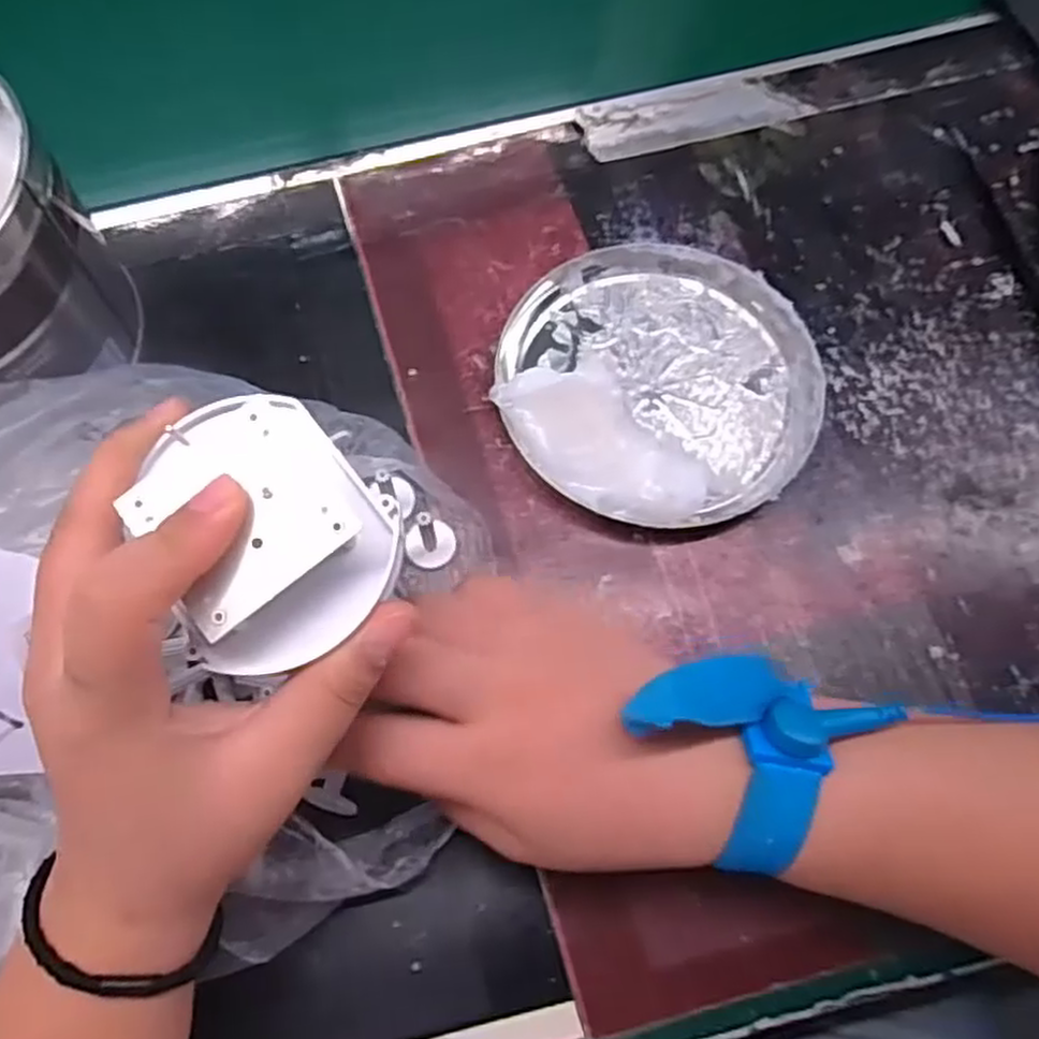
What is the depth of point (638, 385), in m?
0.308
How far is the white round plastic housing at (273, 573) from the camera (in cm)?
19.5
